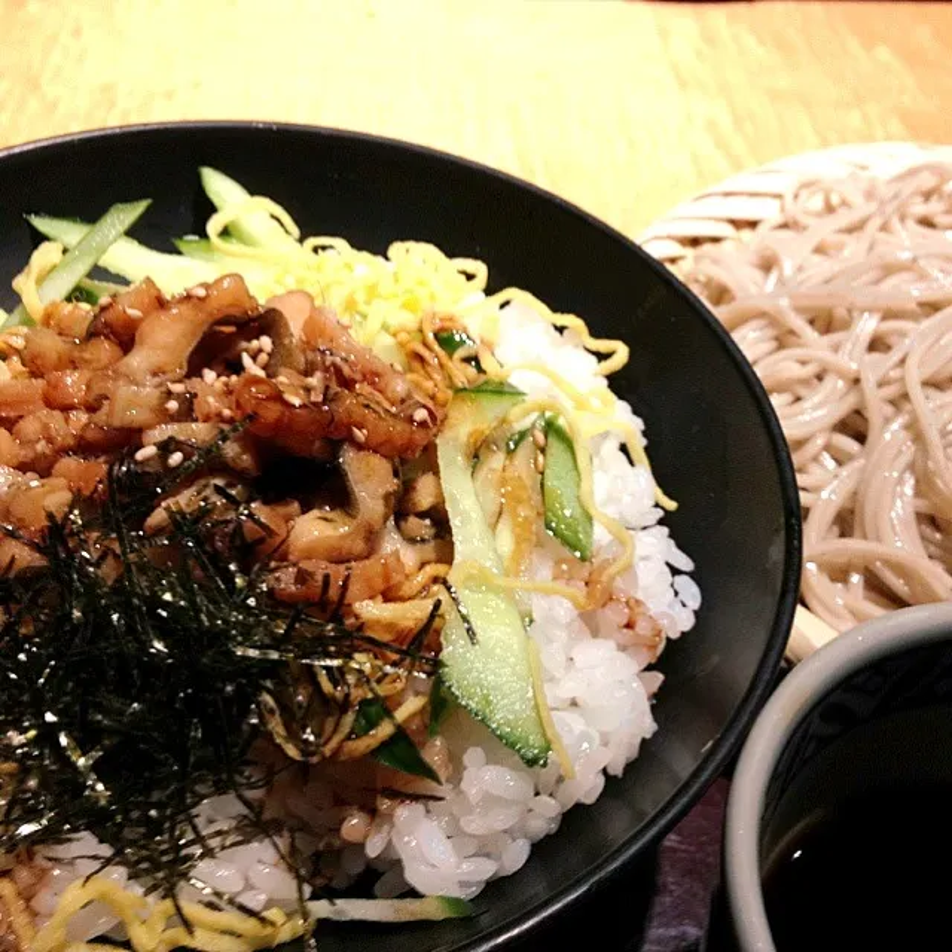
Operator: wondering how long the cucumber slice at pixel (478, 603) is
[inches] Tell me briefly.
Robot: Approximately 2.4 inches.
